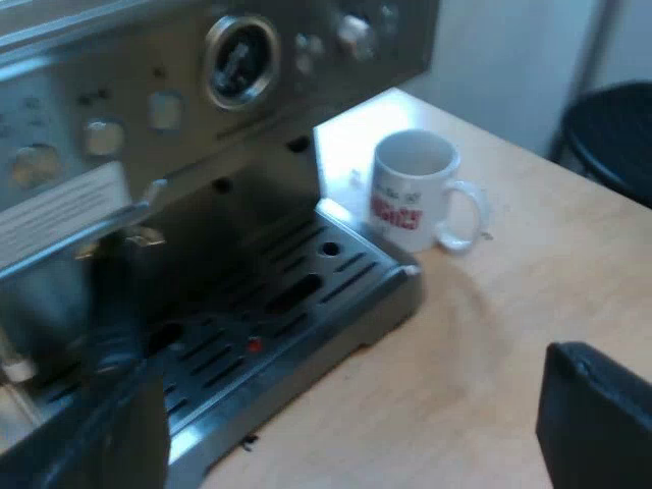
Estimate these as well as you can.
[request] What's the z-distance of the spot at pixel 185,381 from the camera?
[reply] 42.5cm
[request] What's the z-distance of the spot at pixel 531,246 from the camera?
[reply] 62.0cm
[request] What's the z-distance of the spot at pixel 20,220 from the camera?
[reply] 24.9cm
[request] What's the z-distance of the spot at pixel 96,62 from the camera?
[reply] 23.9cm
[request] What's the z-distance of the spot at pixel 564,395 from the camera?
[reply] 10.9cm
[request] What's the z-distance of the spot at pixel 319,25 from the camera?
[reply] 31.2cm
